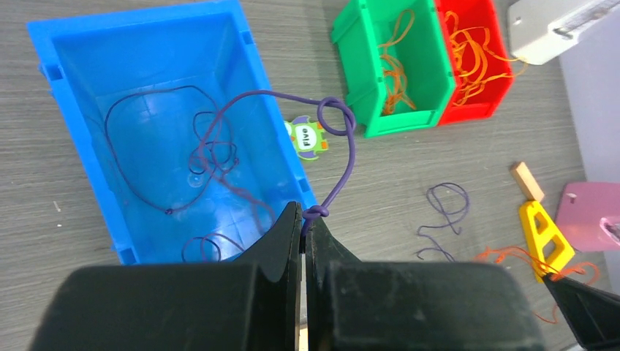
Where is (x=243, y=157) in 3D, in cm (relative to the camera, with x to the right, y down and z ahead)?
(-7.6, -2.1, 36.1)

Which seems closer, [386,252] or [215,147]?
[215,147]

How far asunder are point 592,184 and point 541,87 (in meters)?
0.203

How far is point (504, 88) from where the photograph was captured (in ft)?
1.516

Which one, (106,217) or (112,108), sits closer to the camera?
(106,217)

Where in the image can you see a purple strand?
(352, 150)

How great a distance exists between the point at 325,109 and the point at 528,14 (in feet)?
1.464

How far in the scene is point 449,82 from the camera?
0.402 meters

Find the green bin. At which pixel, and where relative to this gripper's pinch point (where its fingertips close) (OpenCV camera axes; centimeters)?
(398, 124), offset (12.0, -8.6, 26.6)

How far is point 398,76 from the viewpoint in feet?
1.512

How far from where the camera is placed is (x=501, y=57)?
457mm

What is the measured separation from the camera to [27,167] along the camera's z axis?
0.944ft

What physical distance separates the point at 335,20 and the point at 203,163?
260 mm

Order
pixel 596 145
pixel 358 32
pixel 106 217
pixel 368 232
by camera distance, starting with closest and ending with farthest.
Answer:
pixel 106 217 < pixel 358 32 < pixel 368 232 < pixel 596 145

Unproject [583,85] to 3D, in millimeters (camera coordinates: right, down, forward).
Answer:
(577, -193, 661)

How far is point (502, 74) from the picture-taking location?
45.1cm

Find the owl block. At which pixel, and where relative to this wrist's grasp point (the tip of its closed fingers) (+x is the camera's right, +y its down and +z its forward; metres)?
(307, 137), offset (0.000, -0.065, 0.231)

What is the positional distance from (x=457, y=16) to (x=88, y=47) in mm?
491

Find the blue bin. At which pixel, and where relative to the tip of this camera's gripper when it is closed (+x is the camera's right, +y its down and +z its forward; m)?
(69, 95), offset (-0.161, -0.074, 0.064)

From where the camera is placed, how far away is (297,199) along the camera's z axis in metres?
0.276

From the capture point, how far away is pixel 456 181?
48.9 cm
